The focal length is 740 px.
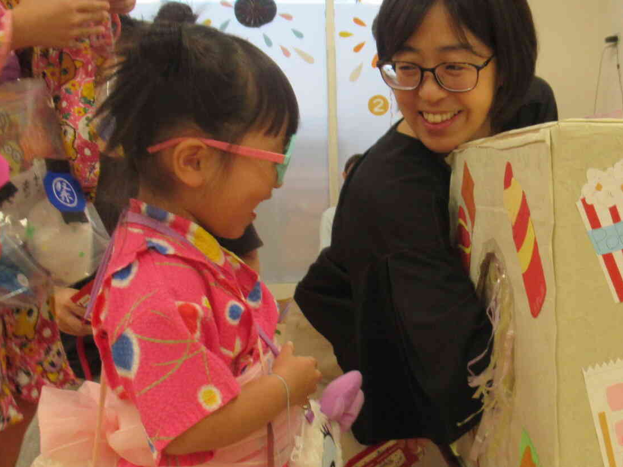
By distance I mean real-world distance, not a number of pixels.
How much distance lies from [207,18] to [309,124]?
381 cm

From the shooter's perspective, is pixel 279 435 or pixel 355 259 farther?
pixel 355 259

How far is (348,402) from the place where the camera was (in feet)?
2.72

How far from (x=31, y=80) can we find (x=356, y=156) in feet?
1.89

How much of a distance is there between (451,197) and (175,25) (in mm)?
394

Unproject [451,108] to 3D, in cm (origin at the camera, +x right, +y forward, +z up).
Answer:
(19, 99, 17)

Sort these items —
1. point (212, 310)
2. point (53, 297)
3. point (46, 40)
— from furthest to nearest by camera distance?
point (53, 297), point (46, 40), point (212, 310)

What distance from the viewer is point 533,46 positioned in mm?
1020

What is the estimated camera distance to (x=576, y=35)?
178 inches

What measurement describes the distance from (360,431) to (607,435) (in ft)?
1.72

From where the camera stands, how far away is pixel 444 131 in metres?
1.00

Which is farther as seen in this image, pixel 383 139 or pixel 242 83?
pixel 383 139

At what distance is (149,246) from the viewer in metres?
0.77

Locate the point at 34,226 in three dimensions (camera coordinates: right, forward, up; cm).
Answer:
(-35, 102, 1)

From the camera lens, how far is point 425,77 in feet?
3.25

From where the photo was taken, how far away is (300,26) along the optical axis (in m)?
4.70

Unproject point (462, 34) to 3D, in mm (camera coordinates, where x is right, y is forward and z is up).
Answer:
(201, 971, 263)

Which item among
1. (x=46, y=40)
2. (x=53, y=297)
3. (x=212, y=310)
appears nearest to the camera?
(x=212, y=310)

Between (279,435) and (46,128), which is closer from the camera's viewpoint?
(279,435)

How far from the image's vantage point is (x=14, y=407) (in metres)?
1.10

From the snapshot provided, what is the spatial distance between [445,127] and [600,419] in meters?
0.54

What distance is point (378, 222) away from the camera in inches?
36.8

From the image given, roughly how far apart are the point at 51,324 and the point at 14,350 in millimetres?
58
